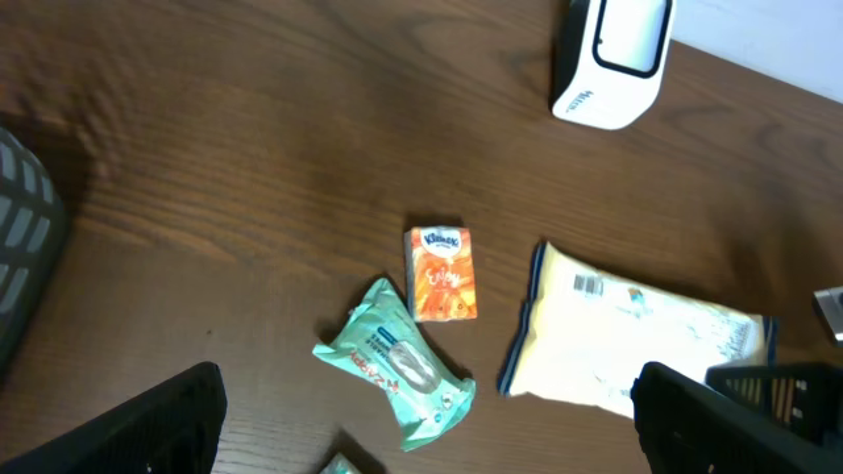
Operator: Would a person facing the camera see the green packet at pixel (378, 349) to the left of the white scanner?
Robot: No
Operator: To keep a tool well away from the green packet at pixel (378, 349), on which side of the white scanner should it wait, left or right in the image?
Robot: Right
Operator: If you slide a sheet of paper up over the printed photo from its bottom edge, which of the white scanner or the green packet at pixel (378, 349) gets hidden first?
Robot: The green packet
